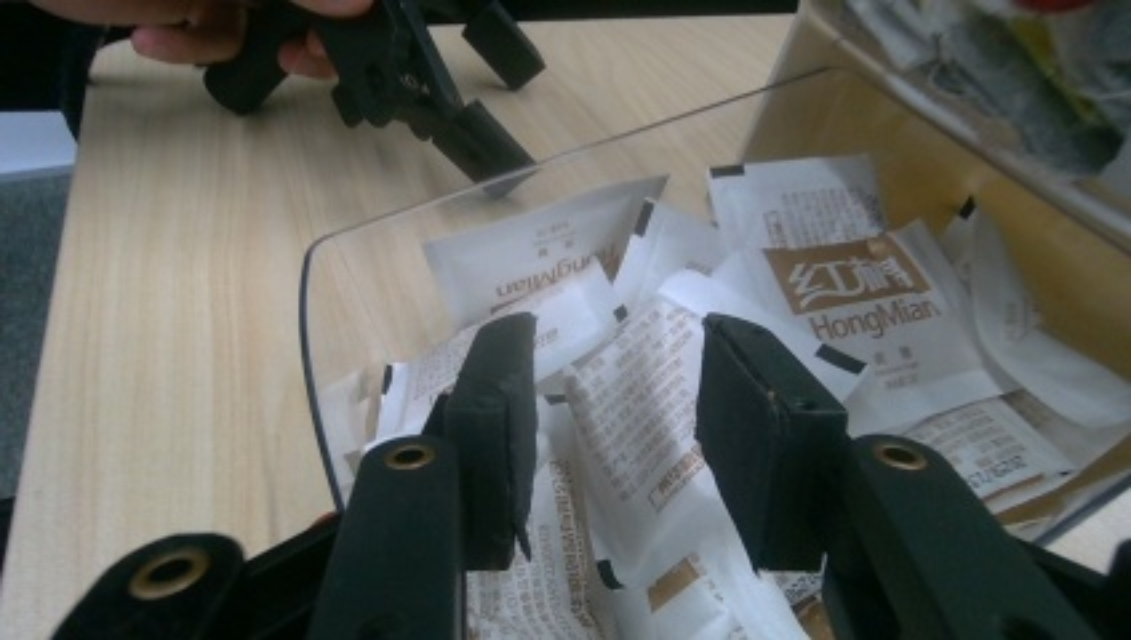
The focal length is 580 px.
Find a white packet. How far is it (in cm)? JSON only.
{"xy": [508, 260], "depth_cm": 15.7}
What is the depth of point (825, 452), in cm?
6.8
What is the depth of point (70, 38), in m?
0.25
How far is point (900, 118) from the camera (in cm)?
15.6
